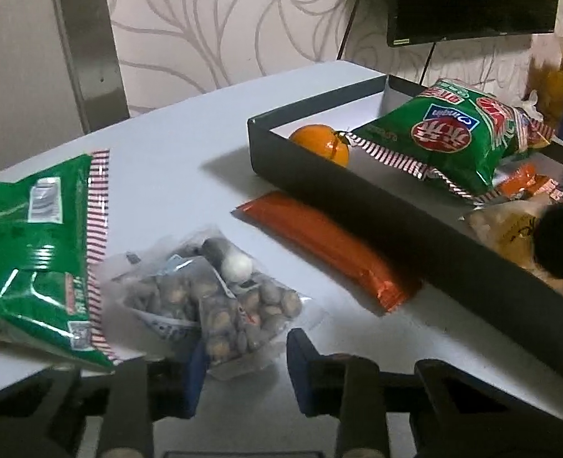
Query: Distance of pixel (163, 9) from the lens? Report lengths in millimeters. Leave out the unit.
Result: 469
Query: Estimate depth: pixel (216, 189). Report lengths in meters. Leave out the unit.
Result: 0.287
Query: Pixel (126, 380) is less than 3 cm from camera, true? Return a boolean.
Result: False
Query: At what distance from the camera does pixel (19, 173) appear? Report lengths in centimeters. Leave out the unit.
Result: 32.2
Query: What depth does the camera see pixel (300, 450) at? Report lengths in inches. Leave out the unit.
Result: 5.8
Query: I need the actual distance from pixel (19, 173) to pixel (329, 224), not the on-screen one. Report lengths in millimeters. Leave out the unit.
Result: 284
